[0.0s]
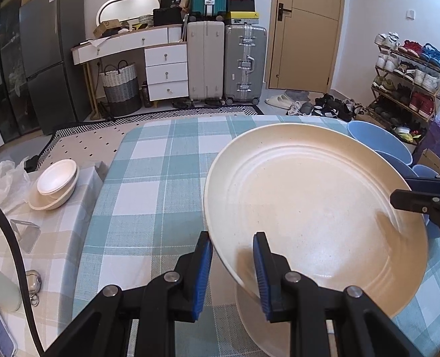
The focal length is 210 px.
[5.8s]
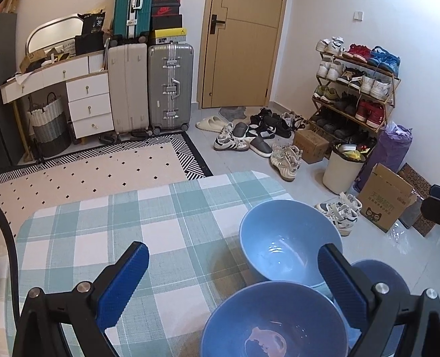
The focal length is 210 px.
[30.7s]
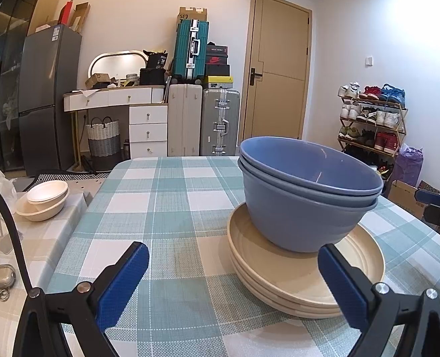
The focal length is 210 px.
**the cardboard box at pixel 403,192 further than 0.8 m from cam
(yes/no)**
yes

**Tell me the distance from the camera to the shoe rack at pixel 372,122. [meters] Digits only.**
1.66

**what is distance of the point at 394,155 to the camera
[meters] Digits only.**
1.48

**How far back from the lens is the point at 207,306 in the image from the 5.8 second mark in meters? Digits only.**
0.33

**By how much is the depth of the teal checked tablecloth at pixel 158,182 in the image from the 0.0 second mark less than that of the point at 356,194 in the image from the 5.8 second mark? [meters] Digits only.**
1.05

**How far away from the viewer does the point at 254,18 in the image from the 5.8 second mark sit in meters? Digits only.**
2.04

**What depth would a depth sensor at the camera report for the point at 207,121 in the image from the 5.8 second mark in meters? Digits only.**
2.22

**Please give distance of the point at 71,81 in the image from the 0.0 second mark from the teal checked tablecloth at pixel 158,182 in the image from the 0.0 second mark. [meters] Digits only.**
2.14

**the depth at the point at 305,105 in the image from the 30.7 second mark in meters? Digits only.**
3.04

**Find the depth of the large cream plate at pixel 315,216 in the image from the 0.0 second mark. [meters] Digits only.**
0.18

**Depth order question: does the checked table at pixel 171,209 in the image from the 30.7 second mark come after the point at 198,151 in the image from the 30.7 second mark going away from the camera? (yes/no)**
no

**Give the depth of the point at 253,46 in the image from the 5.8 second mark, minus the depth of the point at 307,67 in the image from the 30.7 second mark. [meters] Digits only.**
-0.49

